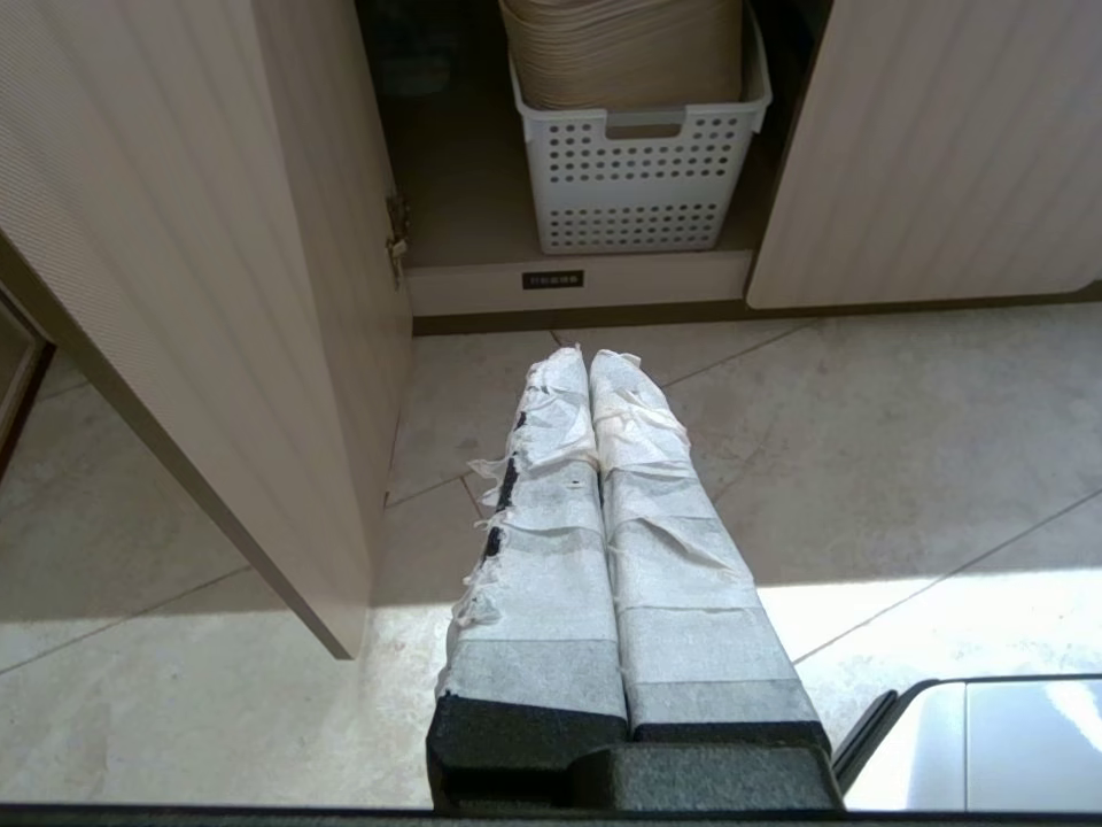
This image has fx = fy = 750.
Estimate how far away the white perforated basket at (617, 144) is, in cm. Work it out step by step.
Physical size ~ 24.3 cm
Edge pixels: (529, 160), (762, 119)
Size in the image = sqrt((762 - 529)**2 + (160 - 119)**2) = 237 px
Depth = focal length * physical size / size in the image = 750 * 24.3 / 237 = 76.9 cm
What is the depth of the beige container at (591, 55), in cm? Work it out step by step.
Physical size ~ 23.3 cm
Edge pixels: (512, 55), (740, 55)
Size in the image = 740 - 512 = 228 px
Depth = focal length * physical size / size in the image = 750 * 23.3 / 228 = 76.6 cm
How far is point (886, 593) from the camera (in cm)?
74.5
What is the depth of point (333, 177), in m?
0.601
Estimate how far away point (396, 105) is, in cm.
110.2
